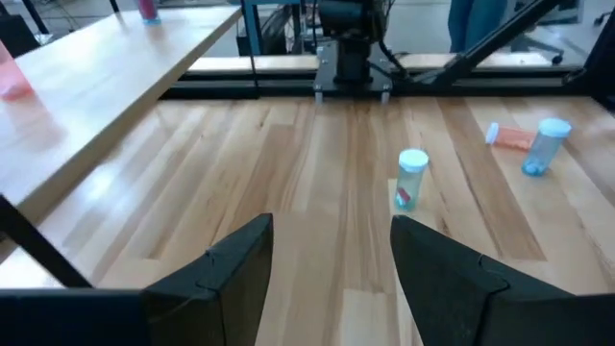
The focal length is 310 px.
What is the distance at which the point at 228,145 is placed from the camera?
434 millimetres

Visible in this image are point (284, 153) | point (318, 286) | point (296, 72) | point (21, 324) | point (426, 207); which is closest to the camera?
point (21, 324)

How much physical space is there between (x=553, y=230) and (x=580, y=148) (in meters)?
0.159

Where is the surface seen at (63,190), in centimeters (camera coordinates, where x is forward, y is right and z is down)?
(17.6, -14.0, 0.9)

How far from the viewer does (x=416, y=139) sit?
1.368 feet

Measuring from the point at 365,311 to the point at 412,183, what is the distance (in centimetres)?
12.7

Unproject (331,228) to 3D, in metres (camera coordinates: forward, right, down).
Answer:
(0.314, 0.021, 0.053)

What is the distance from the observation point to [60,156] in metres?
0.182

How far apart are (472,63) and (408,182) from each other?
27.5cm

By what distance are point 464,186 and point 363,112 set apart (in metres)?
0.195

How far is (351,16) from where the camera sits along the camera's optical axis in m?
0.434

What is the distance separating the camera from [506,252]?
10.95 inches

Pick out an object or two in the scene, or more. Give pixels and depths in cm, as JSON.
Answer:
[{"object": "teal bottle", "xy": [411, 177], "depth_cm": 29.5}]

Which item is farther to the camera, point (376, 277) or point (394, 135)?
point (394, 135)

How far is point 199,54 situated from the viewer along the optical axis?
0.324 metres

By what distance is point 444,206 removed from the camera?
32.5cm

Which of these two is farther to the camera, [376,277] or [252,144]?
[252,144]

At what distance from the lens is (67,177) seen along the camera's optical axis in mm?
178
